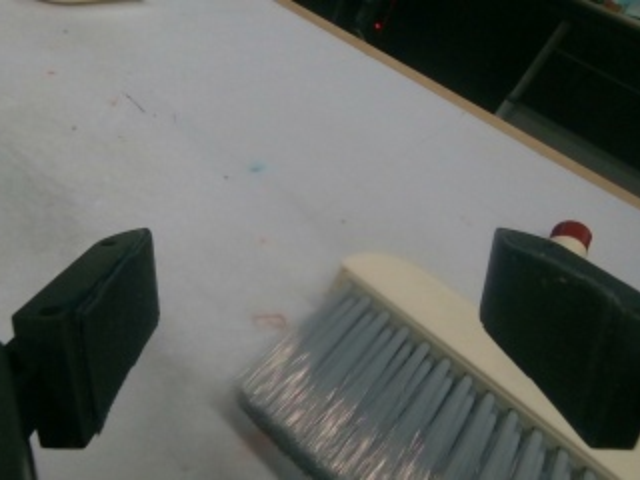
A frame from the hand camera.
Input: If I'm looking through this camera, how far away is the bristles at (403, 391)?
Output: 16.2 centimetres
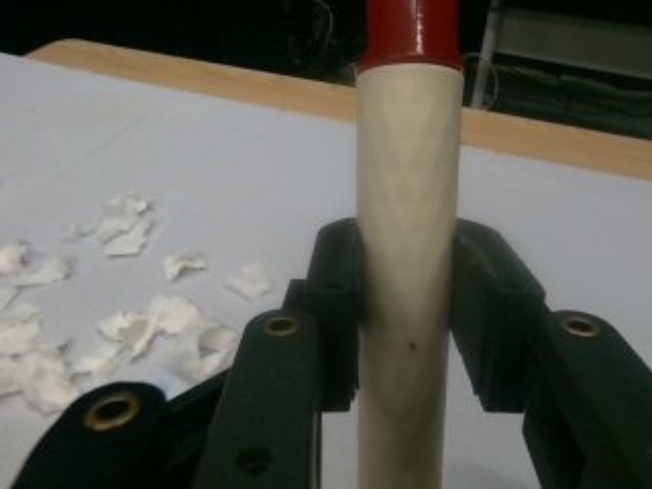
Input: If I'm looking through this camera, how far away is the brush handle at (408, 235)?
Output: 8.9 centimetres
